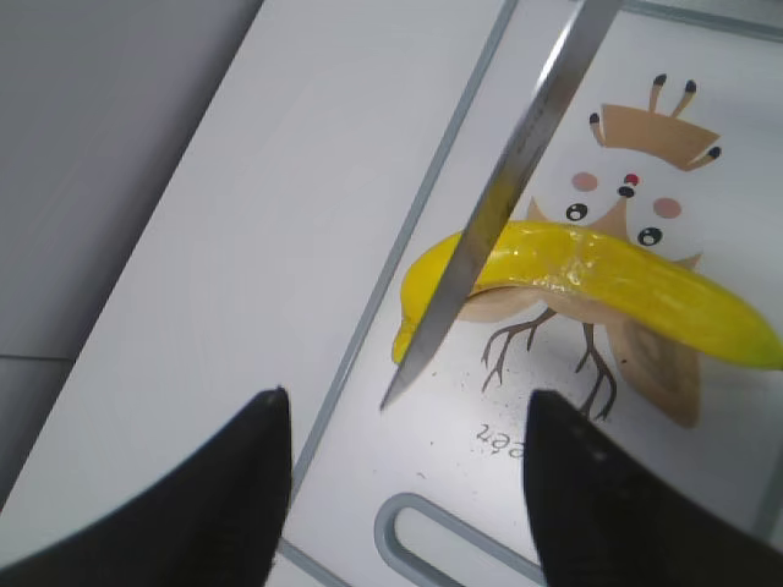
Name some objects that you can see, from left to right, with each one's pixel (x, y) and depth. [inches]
- white cutting board: [449, 442]; 12.7 in
- yellow banana: [675, 302]; 10.7 in

